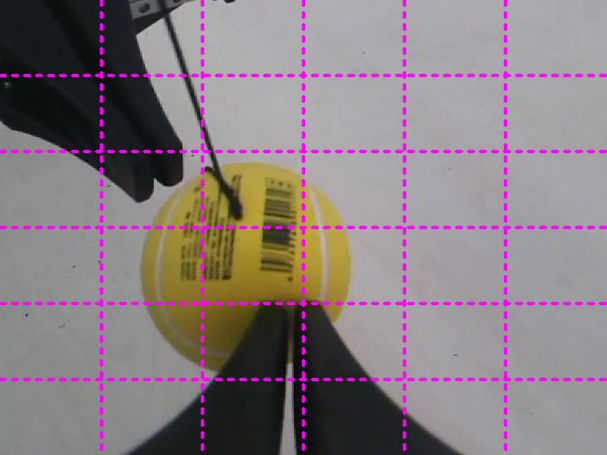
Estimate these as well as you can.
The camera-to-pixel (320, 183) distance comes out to 29.6 cm.
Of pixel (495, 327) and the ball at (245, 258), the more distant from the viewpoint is pixel (495, 327).
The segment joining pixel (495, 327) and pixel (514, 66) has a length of 19.7 cm.
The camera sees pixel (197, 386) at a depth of 22.7 cm.
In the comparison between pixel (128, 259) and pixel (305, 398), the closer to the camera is pixel (305, 398).
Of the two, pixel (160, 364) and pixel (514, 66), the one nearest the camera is pixel (160, 364).
